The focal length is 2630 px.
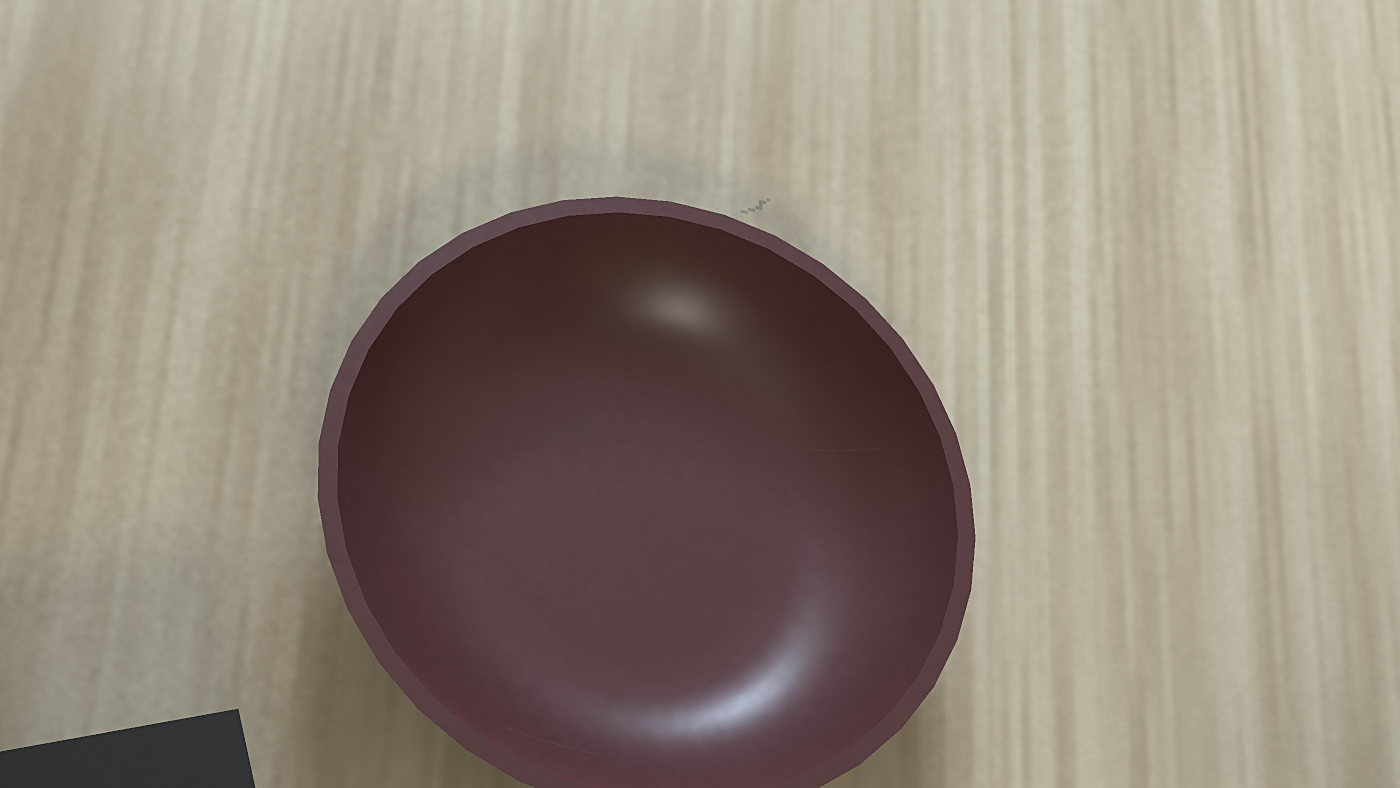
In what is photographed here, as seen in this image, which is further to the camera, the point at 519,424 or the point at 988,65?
the point at 988,65

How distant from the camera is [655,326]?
44.6 centimetres

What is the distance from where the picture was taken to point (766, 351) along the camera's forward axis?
1.467ft

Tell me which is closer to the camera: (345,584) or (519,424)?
(345,584)

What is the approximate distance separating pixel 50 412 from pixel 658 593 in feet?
0.334

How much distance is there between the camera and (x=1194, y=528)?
46.5 cm

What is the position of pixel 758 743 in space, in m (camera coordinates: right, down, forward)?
(0.009, 0.055, 0.415)

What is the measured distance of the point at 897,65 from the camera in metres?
0.493

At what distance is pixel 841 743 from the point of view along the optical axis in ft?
1.340

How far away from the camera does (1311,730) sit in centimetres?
45.3

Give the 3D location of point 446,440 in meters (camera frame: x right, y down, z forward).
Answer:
(-0.041, 0.008, 0.430)

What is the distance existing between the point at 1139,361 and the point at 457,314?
12.9 cm

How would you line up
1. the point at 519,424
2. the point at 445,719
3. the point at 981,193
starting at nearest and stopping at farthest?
1. the point at 445,719
2. the point at 519,424
3. the point at 981,193

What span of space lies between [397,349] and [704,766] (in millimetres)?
82

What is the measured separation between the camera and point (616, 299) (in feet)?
1.457

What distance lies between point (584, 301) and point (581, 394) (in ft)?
0.051

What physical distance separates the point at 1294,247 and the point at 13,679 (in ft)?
0.815

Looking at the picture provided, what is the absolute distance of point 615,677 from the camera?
0.421 metres

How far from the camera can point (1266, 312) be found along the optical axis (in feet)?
1.607

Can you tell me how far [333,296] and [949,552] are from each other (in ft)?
0.366

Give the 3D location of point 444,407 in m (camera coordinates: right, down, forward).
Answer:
(-0.042, 0.002, 0.430)

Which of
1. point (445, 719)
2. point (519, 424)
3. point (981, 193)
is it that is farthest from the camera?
point (981, 193)
